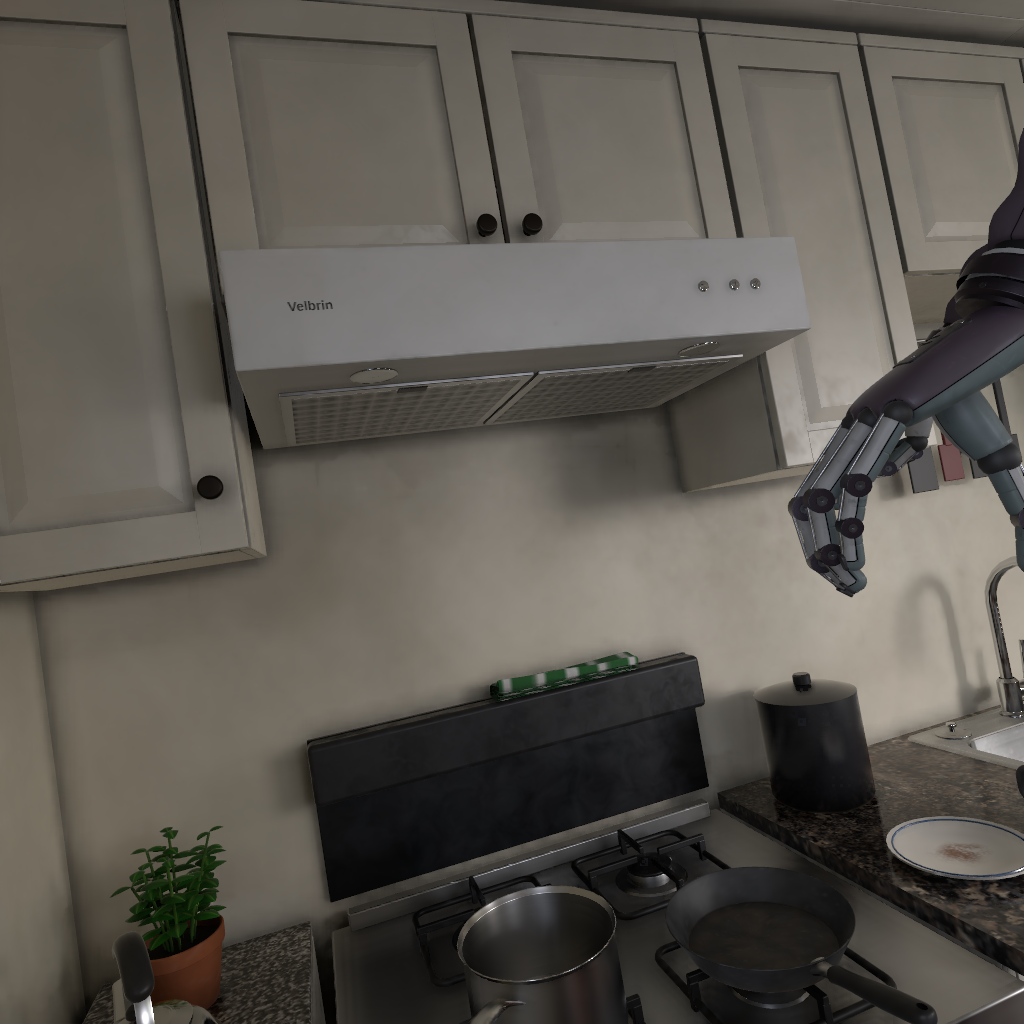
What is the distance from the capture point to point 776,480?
1474 millimetres

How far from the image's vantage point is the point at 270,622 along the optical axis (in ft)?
3.771

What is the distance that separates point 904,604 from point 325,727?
1291 millimetres

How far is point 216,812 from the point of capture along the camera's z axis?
109.7 cm

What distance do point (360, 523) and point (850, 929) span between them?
0.920m

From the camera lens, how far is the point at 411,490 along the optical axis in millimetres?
1241

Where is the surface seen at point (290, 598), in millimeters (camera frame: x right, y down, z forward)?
(-384, 150, 1162)

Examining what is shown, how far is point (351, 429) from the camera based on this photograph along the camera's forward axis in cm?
109.8

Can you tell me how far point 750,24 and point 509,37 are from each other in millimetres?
457

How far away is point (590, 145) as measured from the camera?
1054 millimetres

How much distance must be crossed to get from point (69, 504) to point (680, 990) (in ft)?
3.137

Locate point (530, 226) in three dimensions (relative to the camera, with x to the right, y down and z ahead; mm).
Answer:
(27, -416, 978)

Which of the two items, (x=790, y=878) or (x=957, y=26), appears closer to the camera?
(x=790, y=878)

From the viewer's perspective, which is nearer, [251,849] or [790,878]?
[790,878]

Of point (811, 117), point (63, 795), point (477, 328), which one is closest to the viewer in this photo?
point (477, 328)

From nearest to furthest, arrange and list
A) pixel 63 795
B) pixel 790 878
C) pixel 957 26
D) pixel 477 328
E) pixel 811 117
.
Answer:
pixel 477 328 < pixel 790 878 < pixel 63 795 < pixel 811 117 < pixel 957 26

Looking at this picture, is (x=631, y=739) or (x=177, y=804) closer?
(x=177, y=804)

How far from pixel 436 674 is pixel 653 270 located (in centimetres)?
77.1

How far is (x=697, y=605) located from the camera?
1.387m

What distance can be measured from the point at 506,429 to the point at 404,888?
847 millimetres

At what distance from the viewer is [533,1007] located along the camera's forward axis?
667 mm

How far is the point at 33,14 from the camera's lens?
842 mm

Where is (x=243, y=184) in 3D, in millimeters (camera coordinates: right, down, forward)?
(-358, -437, 895)
